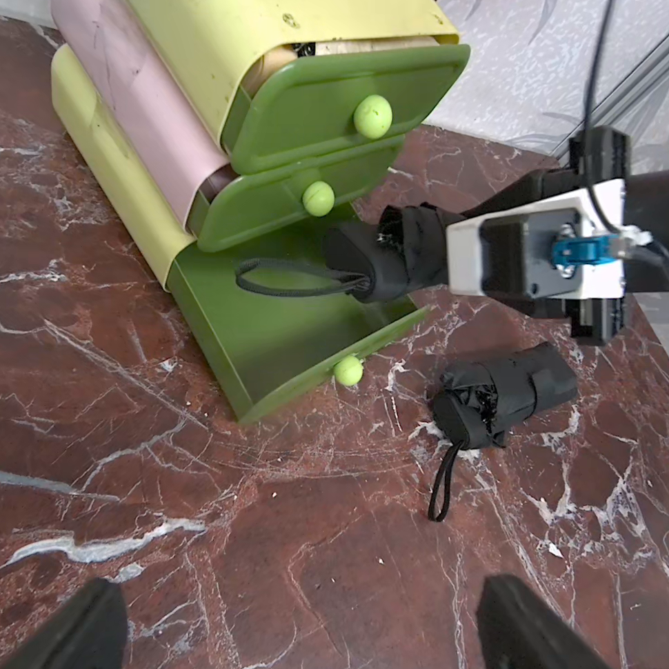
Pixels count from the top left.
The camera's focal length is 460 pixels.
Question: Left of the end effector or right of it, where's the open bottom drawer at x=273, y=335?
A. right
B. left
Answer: B. left

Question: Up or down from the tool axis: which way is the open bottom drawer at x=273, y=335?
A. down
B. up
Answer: A. down

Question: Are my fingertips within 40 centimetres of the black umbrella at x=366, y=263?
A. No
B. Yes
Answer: B. Yes

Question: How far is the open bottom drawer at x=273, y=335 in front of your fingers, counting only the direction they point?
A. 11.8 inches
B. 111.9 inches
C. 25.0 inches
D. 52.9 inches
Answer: A. 11.8 inches

